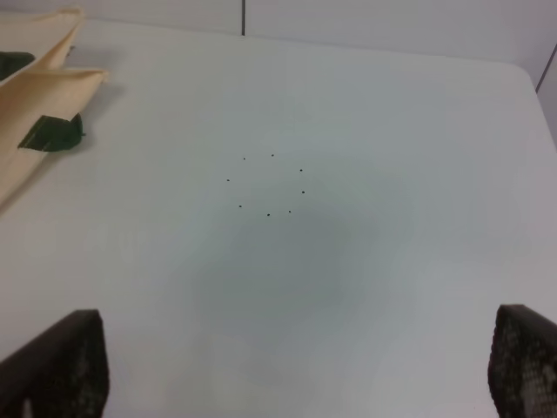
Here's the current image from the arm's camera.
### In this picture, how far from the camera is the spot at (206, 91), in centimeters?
About 61.9 cm

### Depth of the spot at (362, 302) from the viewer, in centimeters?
About 43.5 cm

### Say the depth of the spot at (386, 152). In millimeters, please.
About 562 mm

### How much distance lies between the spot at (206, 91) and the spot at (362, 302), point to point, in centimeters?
About 32.2 cm

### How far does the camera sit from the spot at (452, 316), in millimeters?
About 430 mm

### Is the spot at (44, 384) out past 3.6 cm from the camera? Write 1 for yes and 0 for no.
1

